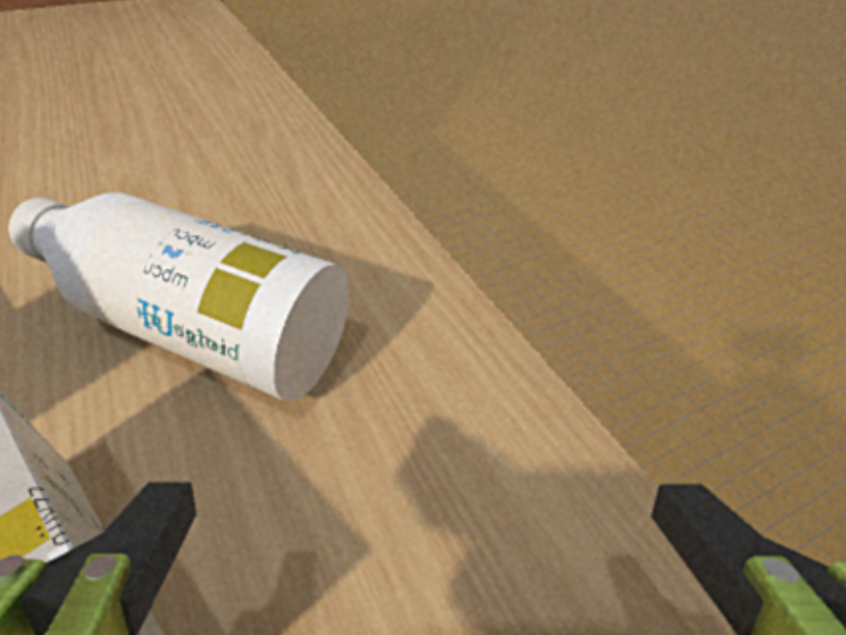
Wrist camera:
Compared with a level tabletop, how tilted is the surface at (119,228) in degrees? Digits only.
14
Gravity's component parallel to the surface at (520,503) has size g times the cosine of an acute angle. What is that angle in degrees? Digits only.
90
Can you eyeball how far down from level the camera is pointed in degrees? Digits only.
45
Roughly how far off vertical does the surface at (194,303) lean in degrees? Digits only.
42
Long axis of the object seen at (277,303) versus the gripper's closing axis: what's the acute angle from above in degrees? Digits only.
26
